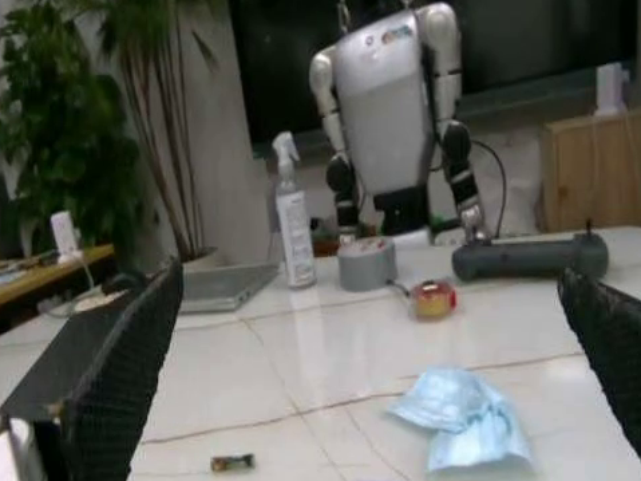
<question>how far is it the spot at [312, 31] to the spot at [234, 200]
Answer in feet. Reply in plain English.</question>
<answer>~3.2ft</answer>
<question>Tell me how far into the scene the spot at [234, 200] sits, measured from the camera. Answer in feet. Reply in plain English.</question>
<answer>Depth: 9.5ft.</answer>
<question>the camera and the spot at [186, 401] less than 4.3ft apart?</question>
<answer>Yes.</answer>
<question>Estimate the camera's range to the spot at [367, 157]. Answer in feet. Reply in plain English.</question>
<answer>Estimated at 3.2ft.</answer>
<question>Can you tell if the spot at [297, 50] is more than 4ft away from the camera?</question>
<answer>Yes.</answer>
